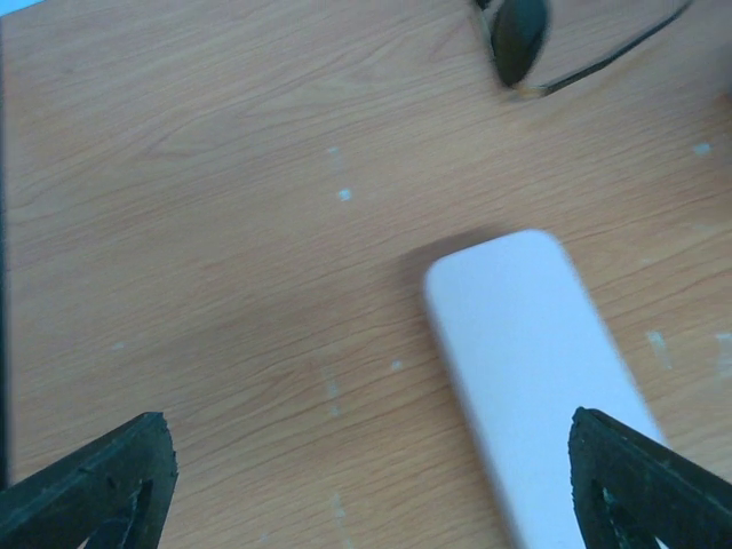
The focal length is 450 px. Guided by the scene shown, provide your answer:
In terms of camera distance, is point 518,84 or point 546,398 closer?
point 546,398

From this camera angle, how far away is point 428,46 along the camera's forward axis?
30.6cm

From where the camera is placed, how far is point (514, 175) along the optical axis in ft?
0.862

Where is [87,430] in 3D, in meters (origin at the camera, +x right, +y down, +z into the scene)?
(-0.151, 0.085, 0.243)

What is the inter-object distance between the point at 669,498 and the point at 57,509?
8.7cm

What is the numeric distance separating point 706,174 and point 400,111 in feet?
0.589

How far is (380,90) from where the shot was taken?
29.8 cm

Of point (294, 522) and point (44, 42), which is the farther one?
point (44, 42)

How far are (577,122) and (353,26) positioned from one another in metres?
0.170

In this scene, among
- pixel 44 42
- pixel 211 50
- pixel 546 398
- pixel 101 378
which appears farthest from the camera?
pixel 44 42

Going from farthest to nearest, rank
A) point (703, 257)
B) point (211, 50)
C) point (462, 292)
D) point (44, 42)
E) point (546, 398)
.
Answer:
1. point (44, 42)
2. point (211, 50)
3. point (703, 257)
4. point (462, 292)
5. point (546, 398)

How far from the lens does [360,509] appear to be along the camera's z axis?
8.32 inches

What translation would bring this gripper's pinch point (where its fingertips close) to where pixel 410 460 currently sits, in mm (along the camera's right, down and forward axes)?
(22, 55, 121)

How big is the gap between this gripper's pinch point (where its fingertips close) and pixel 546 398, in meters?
0.123

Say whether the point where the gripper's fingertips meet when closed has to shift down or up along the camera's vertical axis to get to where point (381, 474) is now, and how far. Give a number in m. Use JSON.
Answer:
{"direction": "down", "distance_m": 0.061}

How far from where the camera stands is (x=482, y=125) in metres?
0.278

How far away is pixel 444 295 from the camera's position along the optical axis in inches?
8.33

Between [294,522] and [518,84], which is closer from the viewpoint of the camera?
[294,522]

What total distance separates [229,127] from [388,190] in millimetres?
122

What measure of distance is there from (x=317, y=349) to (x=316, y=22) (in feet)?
0.798

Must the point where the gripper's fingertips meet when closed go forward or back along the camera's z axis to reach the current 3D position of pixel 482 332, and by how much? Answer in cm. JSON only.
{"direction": "forward", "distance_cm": 10.8}

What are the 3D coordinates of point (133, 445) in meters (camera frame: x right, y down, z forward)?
(-0.042, 0.031, 0.081)

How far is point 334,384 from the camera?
0.234m

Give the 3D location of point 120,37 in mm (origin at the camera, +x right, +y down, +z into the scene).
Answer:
(-193, -190, 353)

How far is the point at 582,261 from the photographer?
23.9 cm

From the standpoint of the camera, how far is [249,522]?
21.6cm

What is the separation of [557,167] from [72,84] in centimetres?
35.7
